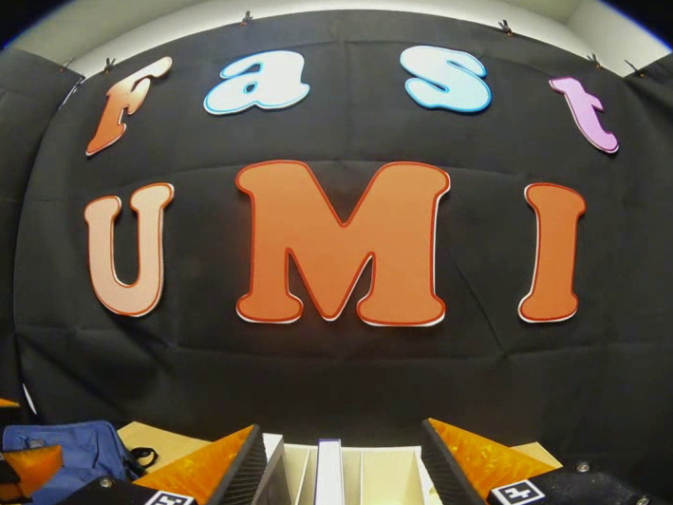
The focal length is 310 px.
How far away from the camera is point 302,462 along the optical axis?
0.346m

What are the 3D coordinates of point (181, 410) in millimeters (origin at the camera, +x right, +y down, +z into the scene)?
(-358, 395, 541)

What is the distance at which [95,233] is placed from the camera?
0.530 metres

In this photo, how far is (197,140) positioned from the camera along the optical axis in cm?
53.3

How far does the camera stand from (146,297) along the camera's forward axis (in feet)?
1.655

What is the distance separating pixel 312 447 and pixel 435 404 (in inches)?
10.46

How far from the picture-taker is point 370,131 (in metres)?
0.509

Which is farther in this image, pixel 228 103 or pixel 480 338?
pixel 228 103

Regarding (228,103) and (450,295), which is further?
(228,103)

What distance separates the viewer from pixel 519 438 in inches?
18.98

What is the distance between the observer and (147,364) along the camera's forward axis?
1.720 feet

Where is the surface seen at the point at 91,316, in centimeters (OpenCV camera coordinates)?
(-57.0, 14.3, 52.4)

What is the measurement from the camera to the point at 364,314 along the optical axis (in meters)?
0.478

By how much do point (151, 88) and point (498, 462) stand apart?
97.4 cm

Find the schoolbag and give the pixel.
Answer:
(78, 452)

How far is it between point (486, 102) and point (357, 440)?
0.849 metres

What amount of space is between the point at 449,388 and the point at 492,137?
1.790 ft
